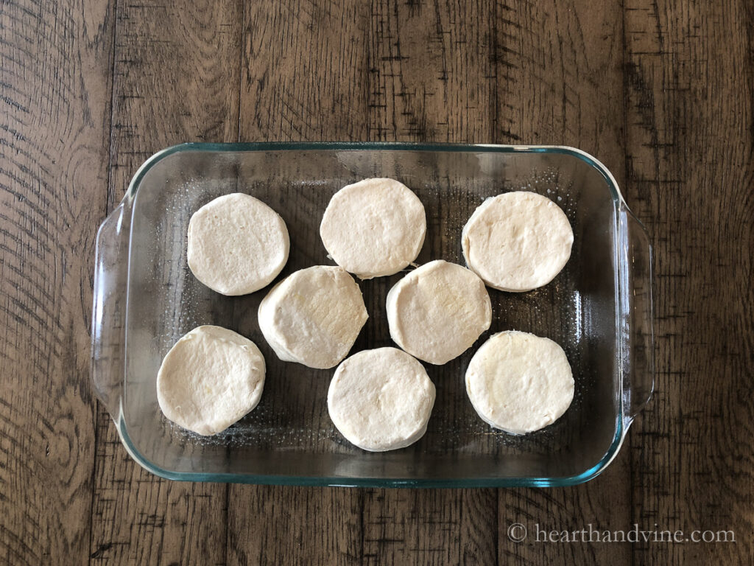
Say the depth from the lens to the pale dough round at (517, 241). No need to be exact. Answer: roughly 52 cm
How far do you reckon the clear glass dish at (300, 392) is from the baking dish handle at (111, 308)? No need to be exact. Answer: roughly 14 cm
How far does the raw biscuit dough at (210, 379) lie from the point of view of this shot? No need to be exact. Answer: roughly 52 cm
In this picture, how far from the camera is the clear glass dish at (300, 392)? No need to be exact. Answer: roughly 53 cm
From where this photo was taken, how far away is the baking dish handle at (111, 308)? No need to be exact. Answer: roughly 52 cm
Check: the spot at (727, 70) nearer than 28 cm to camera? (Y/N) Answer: N
